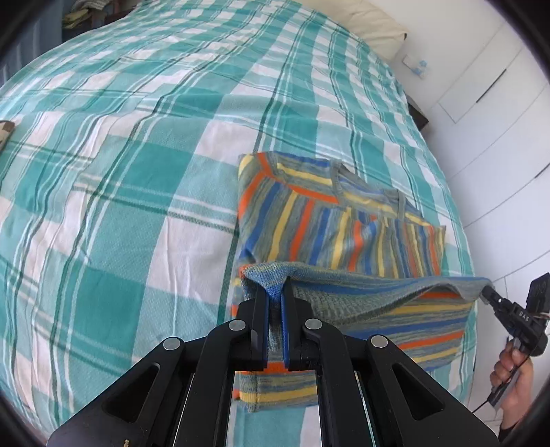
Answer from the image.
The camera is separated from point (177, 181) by 21.6cm.
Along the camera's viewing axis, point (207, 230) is 20.5cm out.
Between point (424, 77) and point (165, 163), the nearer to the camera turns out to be point (165, 163).
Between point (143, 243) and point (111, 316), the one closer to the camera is point (111, 316).
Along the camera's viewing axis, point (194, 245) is 19.6cm out.
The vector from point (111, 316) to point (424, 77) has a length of 215.4cm.
